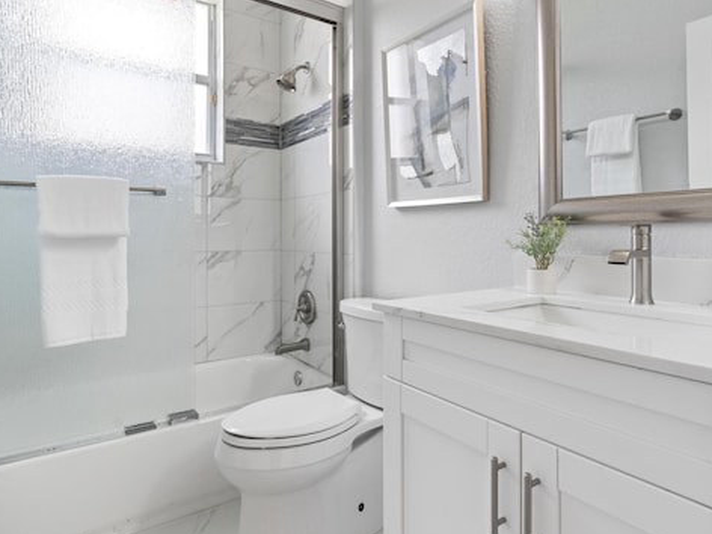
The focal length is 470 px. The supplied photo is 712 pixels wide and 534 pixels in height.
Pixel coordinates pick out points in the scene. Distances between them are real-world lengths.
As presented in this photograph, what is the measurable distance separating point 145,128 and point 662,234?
5.46 feet

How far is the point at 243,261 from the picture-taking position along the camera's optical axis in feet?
8.68

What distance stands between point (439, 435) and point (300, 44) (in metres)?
2.17

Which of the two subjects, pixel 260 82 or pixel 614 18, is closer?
pixel 614 18

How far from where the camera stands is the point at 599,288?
3.90 ft

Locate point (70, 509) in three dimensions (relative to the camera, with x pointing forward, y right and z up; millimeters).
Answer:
(1535, -900, -761)

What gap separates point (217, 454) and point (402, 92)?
1.43m

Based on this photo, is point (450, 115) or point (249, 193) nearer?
point (450, 115)

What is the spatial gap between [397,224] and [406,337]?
93 cm

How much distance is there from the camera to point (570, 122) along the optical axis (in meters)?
1.23

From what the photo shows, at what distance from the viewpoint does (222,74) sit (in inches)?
99.0

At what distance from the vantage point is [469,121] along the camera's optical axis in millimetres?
1513

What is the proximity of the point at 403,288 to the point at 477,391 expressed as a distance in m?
1.02

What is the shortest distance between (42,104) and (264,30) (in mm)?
1464

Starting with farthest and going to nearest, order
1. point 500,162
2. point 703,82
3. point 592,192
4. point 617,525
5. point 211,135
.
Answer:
point 211,135
point 500,162
point 592,192
point 703,82
point 617,525

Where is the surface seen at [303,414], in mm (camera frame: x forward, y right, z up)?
(1569, -170, -481)

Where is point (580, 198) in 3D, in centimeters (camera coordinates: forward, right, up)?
(122, 59, 18)

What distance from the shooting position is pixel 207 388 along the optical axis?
2.43 m

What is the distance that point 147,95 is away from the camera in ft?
5.57

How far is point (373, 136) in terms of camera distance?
2041 millimetres

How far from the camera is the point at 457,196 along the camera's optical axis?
1582mm

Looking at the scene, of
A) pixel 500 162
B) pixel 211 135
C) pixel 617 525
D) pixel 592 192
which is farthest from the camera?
pixel 211 135

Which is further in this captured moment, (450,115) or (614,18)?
(450,115)
